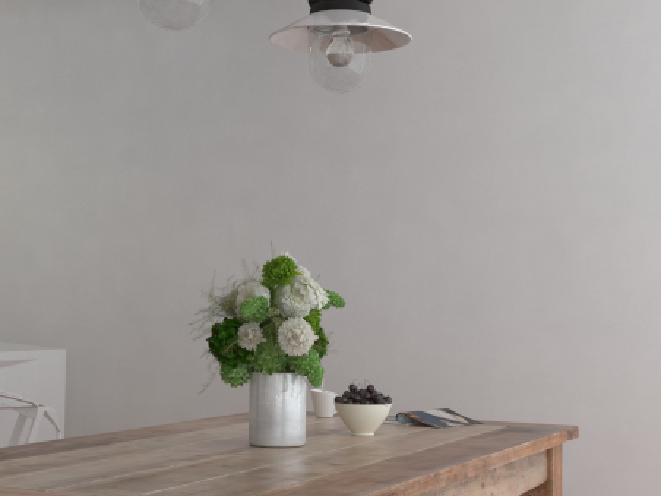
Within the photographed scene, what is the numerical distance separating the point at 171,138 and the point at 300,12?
776mm

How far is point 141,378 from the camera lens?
5515mm

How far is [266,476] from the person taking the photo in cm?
243

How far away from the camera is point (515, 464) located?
3.23 meters

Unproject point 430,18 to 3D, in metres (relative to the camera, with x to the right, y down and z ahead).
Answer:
(0.39, -0.89, 5.05)

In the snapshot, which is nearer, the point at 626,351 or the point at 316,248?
the point at 626,351

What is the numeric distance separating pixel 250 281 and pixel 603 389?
84.0 inches

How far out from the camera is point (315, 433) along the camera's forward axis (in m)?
3.26

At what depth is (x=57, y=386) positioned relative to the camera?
5.04 m

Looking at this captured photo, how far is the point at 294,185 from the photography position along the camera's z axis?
5262mm

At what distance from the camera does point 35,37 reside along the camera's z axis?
5827 mm

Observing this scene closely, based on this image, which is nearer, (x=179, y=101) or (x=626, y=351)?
(x=626, y=351)

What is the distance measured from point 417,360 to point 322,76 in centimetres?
194

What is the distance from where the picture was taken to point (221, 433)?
3220 millimetres

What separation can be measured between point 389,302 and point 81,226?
149cm

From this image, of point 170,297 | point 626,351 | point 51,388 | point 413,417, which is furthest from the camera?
point 170,297

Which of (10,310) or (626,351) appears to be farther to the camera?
(10,310)

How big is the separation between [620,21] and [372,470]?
272 centimetres

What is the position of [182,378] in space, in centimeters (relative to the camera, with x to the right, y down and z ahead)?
(-62, 55, 543)

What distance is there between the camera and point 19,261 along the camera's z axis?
5.81 m

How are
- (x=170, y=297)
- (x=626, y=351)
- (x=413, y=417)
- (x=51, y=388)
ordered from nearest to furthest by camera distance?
(x=413, y=417), (x=626, y=351), (x=51, y=388), (x=170, y=297)

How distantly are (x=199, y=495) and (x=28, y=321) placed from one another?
12.4 feet

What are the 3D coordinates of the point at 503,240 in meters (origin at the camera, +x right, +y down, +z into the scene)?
(0.65, -0.03, 4.90)
